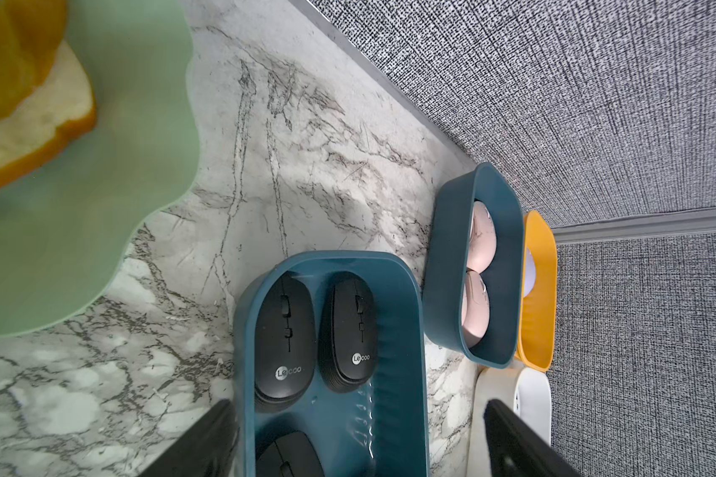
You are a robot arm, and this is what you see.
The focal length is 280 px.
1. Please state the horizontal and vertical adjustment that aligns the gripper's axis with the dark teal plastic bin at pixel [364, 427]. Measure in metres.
In the tool frame, pointing the fingers straight at the dark teal plastic bin at pixel [364, 427] calls for a shift of 0.01 m to the right and 0.18 m down.
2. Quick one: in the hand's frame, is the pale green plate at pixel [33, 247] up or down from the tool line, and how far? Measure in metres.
The TCP, moving up or down in the end effector's frame to center on the pale green plate at pixel [33, 247], needs to go 0.03 m up.
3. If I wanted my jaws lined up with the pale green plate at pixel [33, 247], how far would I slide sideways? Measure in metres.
To be in line with the pale green plate at pixel [33, 247], the fingertips should slide 0.15 m to the left.
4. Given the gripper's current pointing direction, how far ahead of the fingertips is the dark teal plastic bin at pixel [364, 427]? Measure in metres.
The approach-axis offset between the TCP and the dark teal plastic bin at pixel [364, 427] is 0.11 m.
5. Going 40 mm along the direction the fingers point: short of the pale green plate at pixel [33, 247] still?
Yep.
